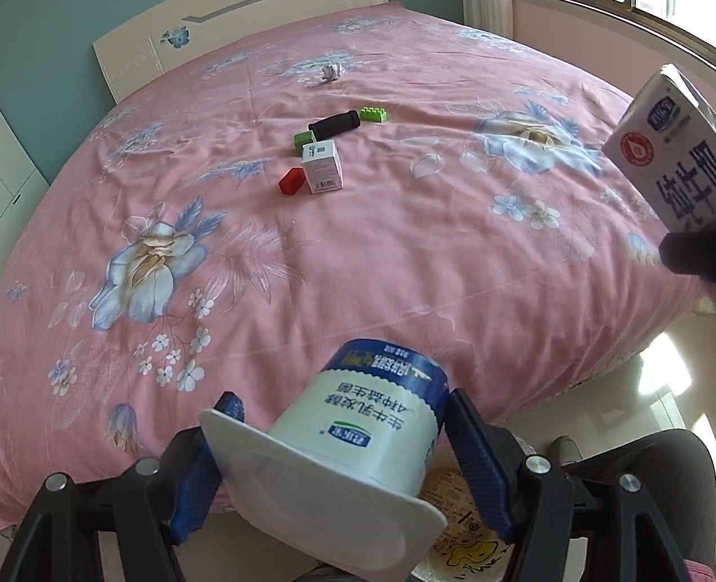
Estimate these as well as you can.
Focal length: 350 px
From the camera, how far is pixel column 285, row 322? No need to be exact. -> 32 centimetres
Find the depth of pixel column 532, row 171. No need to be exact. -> 40 centimetres
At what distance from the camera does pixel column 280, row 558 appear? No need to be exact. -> 60 centimetres
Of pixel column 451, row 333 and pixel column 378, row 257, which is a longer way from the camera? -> Pixel column 378, row 257
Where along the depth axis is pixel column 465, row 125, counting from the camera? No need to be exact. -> 49 centimetres
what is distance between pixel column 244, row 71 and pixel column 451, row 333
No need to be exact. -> 122 centimetres
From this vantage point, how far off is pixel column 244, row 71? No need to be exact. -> 103 centimetres
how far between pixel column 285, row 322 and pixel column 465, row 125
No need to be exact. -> 42 centimetres
